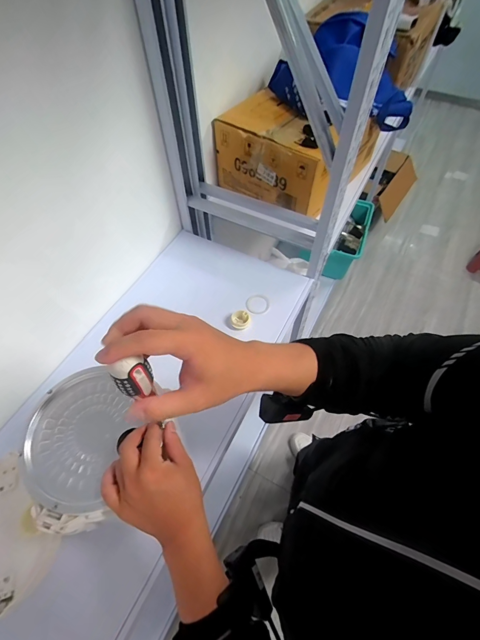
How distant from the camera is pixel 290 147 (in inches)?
32.67

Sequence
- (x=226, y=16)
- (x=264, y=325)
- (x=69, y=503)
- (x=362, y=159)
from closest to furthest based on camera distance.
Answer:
(x=69, y=503), (x=264, y=325), (x=226, y=16), (x=362, y=159)

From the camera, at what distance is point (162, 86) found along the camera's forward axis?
64.1 centimetres

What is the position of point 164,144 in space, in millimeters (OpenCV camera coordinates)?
(-173, -404, 731)

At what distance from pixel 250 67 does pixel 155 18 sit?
0.491 meters

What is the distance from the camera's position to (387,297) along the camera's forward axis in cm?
215.5

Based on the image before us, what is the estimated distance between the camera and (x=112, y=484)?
0.386 meters

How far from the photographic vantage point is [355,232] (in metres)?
1.738

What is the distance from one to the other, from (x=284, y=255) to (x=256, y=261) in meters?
0.910

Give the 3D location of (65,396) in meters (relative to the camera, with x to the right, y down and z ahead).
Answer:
(-0.254, 0.111, 0.462)

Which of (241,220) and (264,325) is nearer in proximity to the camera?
(264,325)

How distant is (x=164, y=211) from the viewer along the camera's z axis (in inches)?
32.76

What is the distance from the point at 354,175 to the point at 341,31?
409 millimetres

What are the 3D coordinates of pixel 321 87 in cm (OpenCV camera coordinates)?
(14.5, -41.1, 56.4)

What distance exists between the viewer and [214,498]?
136.6cm

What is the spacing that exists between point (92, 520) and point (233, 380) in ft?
0.899

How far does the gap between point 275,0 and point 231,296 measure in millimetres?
539

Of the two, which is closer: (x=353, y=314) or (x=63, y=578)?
(x=63, y=578)

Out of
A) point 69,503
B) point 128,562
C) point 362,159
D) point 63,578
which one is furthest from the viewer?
point 362,159

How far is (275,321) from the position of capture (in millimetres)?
770

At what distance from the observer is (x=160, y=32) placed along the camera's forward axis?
576 mm

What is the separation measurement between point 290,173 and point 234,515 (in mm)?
1331
